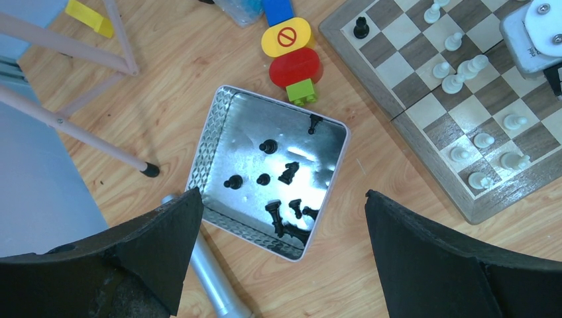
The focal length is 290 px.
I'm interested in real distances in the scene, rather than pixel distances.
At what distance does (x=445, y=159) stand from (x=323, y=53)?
0.636 feet

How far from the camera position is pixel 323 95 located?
367 millimetres

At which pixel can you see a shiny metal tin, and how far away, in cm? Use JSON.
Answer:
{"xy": [219, 120], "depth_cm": 38.5}

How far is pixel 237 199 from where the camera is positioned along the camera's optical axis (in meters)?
0.40

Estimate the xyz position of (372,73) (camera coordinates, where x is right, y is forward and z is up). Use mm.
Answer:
(98, 327, 101)

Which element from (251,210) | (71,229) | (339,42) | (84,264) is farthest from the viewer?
(71,229)

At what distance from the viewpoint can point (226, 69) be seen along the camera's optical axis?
1.323 ft

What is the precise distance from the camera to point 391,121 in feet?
1.07

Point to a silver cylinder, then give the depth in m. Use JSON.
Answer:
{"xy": [209, 279], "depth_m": 0.379}

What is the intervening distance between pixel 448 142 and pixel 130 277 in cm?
32.0

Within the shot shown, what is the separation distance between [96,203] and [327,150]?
0.39 metres

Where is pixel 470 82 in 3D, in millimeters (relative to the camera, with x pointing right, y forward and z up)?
(194, 300, 84)

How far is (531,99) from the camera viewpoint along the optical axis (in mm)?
286

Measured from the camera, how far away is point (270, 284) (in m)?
0.39

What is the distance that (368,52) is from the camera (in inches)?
12.88

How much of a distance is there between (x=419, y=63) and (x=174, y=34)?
34.2 centimetres

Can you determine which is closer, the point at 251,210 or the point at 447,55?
the point at 447,55

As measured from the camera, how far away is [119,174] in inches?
18.02

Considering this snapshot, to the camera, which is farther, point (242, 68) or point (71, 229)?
point (71, 229)
